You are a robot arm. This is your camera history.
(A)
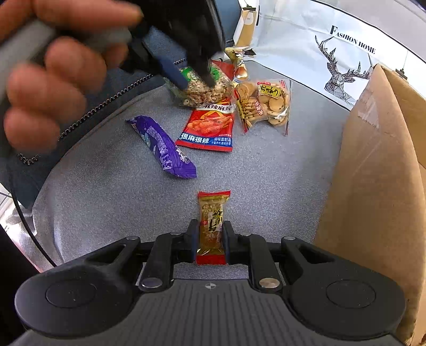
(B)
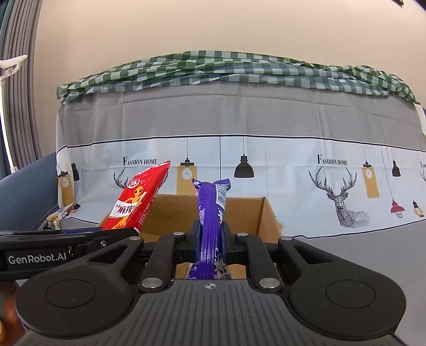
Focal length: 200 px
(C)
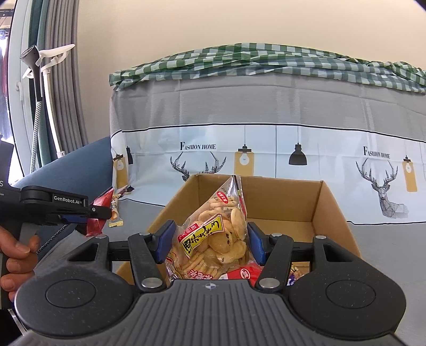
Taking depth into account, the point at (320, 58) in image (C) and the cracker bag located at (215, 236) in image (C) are 69.3 cm apart.
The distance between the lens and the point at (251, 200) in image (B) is 36.7 cm.
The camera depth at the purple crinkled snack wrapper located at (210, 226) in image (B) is 12.3 cm.
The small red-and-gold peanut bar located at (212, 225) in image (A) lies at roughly 13.7 cm from the camera.
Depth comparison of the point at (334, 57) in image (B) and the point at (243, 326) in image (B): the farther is the point at (334, 57) in image (B).
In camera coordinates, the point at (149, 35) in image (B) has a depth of 64.0 cm.
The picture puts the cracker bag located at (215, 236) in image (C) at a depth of 12.2 cm.
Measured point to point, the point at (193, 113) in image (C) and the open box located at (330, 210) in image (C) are 50.7 cm apart.
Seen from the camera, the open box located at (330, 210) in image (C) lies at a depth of 30.4 cm.
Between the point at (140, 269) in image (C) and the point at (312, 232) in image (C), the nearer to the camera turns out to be the point at (140, 269) in image (C).
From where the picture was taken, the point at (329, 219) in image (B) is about 47.5 cm away.
